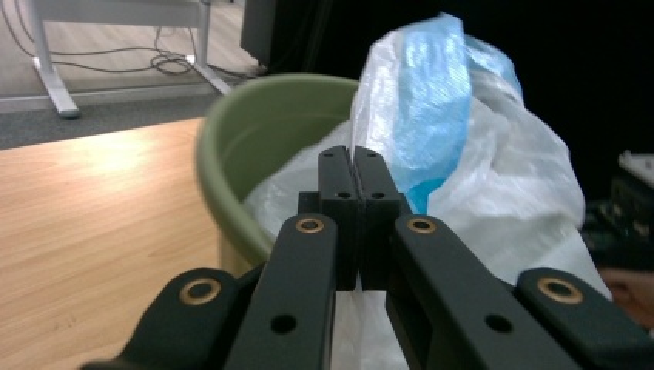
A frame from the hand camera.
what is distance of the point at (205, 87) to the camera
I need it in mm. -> roughly 1894 millimetres
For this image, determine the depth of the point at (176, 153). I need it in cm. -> roughly 44.5 centimetres
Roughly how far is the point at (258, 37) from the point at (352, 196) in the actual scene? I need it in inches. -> roughly 81.4 inches
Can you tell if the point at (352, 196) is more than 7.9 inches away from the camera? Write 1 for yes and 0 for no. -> 0
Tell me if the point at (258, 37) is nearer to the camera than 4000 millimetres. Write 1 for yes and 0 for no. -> 1
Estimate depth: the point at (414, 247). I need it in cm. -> roughly 6.8 centimetres
